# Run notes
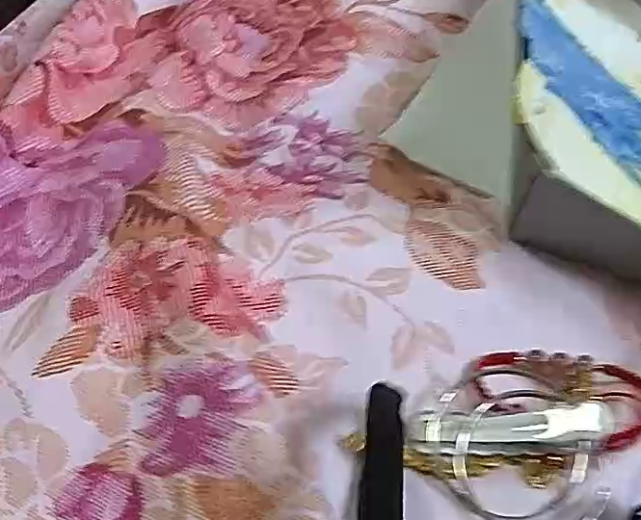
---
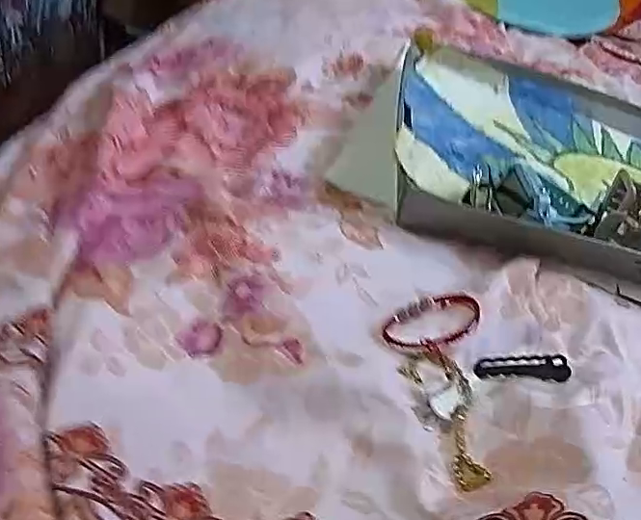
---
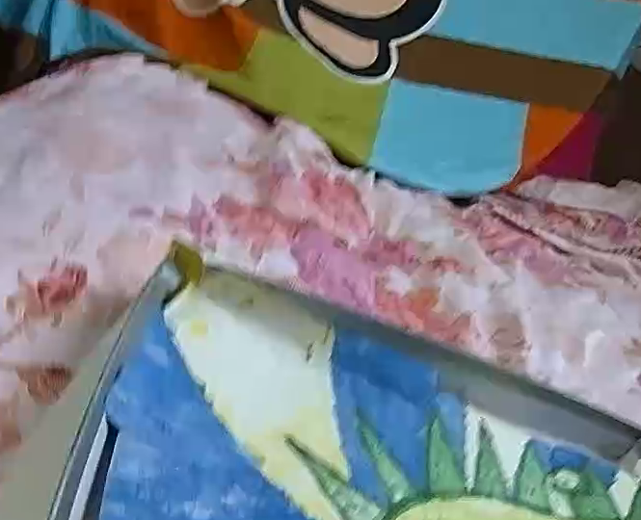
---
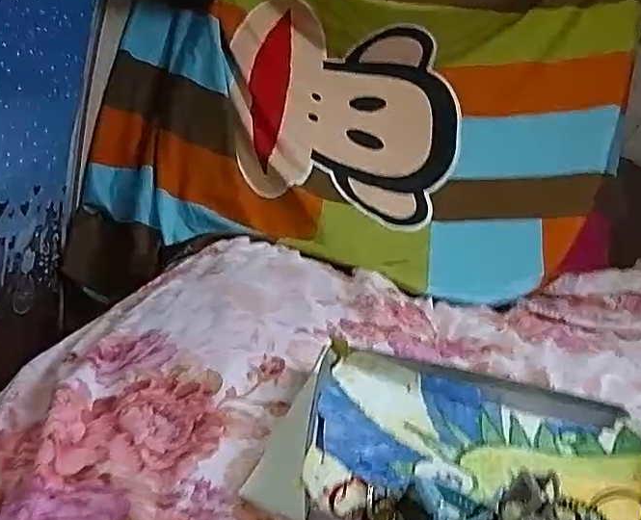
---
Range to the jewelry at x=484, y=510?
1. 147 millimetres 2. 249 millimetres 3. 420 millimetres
3.
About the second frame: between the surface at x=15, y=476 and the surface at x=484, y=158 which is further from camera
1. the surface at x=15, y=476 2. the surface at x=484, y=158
2.
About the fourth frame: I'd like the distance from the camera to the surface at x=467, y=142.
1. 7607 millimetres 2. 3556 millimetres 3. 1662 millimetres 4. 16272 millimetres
3.
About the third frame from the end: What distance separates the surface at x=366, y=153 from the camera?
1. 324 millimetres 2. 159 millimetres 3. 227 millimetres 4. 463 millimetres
4.
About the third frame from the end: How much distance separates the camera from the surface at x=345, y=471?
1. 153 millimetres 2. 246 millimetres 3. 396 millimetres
2.
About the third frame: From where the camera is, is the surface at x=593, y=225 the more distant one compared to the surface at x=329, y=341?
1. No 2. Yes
2.
